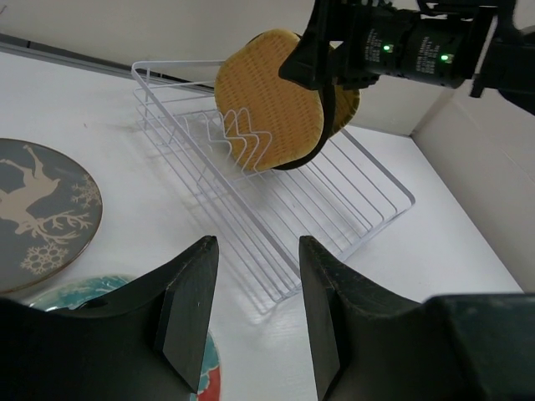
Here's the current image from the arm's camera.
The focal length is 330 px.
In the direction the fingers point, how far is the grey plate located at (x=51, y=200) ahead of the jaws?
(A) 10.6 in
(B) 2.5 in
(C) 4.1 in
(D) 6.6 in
(D)
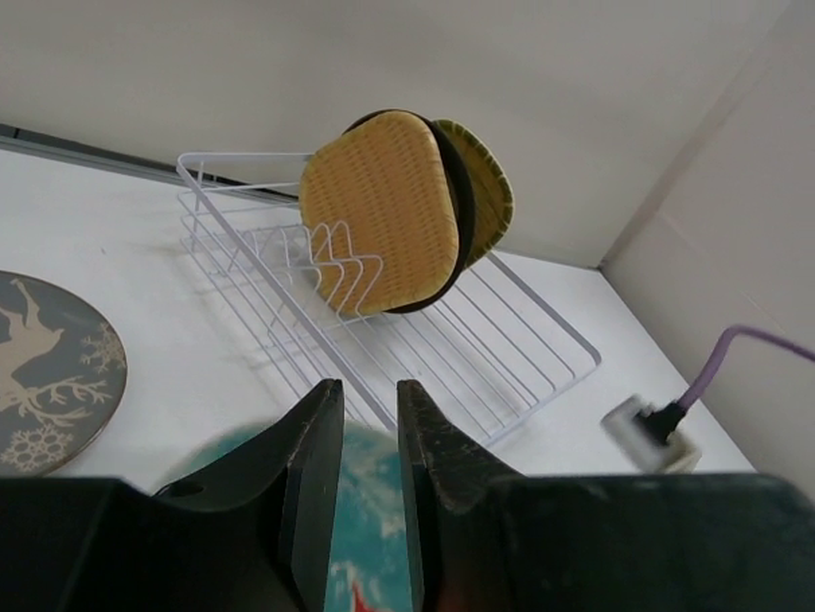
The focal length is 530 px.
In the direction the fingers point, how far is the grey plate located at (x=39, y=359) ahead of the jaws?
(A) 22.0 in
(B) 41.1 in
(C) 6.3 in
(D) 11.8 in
(C)
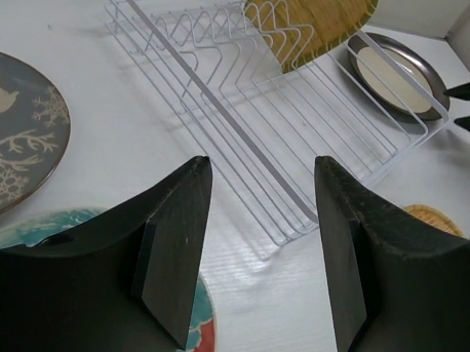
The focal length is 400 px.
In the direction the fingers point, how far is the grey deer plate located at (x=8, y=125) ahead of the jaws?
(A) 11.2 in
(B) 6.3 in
(B)
